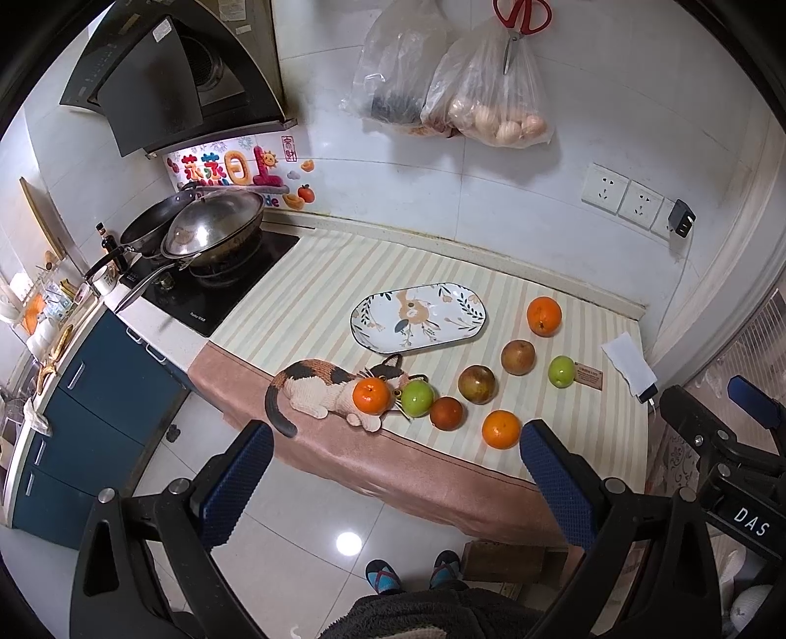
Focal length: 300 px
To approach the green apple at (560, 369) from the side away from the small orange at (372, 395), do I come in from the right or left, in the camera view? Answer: right
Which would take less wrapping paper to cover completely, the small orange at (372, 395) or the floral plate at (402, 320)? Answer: the small orange
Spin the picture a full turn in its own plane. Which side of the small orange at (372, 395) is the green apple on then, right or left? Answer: right
